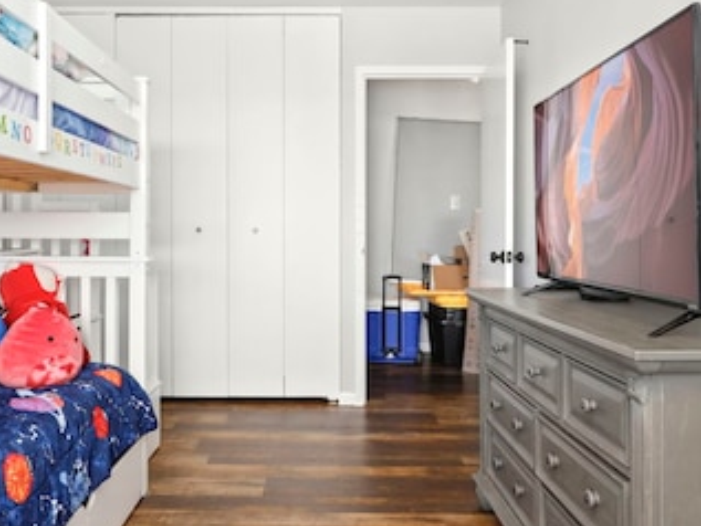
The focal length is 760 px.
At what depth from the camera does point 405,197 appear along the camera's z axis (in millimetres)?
6093

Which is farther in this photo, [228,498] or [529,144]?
[529,144]

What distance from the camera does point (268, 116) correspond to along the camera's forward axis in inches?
169

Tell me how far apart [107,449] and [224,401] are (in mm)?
2131

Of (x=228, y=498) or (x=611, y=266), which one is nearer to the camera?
(x=611, y=266)

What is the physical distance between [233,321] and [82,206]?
1.05 meters

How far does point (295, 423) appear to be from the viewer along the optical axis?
3.84 metres

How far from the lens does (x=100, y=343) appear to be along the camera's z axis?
3090 millimetres

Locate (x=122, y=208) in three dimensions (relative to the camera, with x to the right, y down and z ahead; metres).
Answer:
(-1.26, -0.30, 4.12)

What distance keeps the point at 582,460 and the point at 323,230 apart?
2.76 meters

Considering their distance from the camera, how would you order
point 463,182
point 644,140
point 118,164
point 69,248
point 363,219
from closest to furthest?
point 644,140
point 118,164
point 69,248
point 363,219
point 463,182

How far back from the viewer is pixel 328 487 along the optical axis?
2.88 metres

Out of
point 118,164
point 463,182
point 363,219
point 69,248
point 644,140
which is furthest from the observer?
point 463,182

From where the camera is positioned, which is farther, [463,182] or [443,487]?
[463,182]

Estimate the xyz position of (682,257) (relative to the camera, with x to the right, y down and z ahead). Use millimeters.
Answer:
(699, -13, 1668)

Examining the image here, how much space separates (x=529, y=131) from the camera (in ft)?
12.7

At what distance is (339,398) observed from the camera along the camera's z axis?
4.32 metres

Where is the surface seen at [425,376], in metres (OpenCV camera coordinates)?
(0.49, 0.75, 5.08)

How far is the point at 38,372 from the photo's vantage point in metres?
2.16

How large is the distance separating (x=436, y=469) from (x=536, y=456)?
3.63ft

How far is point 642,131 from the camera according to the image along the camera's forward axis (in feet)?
6.15

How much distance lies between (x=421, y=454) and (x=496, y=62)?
2017 mm

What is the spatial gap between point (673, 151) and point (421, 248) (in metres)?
4.42
